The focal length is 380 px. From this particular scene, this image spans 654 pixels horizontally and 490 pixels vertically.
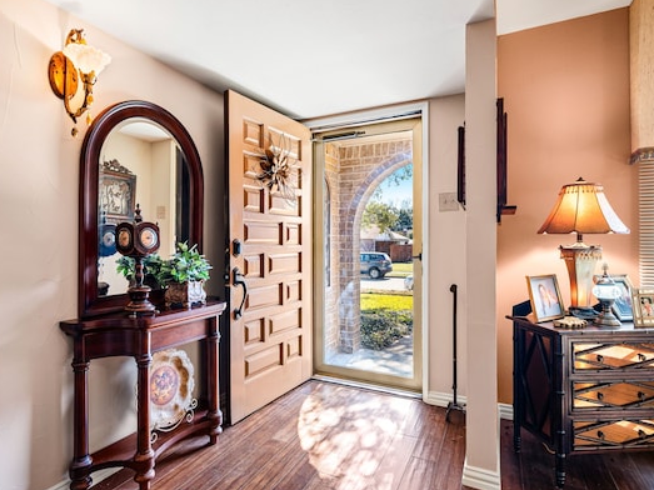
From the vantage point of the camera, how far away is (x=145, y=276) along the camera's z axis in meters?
2.15

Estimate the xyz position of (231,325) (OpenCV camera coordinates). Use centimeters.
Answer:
(-64, 54, 252)

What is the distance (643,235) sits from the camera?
92.9 inches

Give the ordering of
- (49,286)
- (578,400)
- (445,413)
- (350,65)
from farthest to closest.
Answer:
(445,413) > (350,65) > (578,400) > (49,286)

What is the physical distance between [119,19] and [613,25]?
2.84 metres

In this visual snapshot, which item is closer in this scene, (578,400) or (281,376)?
(578,400)

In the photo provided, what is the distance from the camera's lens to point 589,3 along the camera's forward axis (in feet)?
7.69

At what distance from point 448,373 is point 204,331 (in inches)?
72.7

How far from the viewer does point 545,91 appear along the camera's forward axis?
2578 millimetres

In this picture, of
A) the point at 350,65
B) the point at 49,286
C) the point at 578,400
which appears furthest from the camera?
the point at 350,65

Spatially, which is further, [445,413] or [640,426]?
[445,413]

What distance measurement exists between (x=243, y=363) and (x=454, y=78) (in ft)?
7.95

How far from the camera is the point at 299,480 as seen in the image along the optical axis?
77.3 inches

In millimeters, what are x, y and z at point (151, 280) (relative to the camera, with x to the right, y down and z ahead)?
(-1040, 210, 2199)

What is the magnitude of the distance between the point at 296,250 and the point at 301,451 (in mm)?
1506

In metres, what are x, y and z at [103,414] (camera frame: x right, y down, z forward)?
(-1.18, 0.89, 1.94)

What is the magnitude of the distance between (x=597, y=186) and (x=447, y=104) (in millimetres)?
1236

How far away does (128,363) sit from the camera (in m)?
2.08

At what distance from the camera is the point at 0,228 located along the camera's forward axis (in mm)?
1505

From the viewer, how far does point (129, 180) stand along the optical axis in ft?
6.71

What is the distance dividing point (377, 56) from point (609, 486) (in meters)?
2.56

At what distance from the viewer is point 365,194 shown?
3.35 meters
